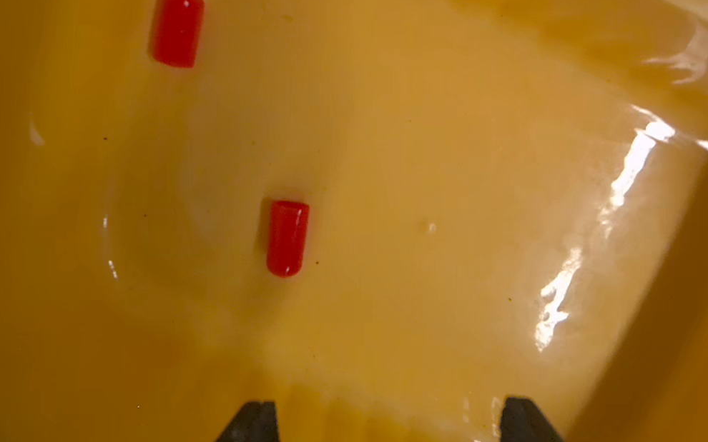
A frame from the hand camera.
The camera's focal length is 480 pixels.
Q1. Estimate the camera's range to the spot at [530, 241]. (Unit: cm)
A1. Approx. 16.8 centimetres

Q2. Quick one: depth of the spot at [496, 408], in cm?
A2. Approx. 18.8 centimetres

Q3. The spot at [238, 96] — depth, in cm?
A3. Approx. 16.1 centimetres

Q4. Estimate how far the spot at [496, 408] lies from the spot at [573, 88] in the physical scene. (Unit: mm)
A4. Approx. 114 millimetres

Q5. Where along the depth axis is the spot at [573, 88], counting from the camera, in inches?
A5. Approx. 5.9 inches

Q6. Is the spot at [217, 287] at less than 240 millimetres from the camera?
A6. Yes

